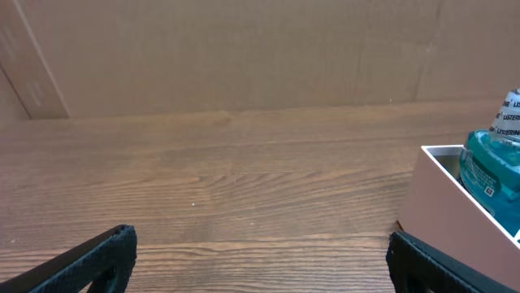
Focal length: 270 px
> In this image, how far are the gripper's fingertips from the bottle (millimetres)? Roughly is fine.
~203mm
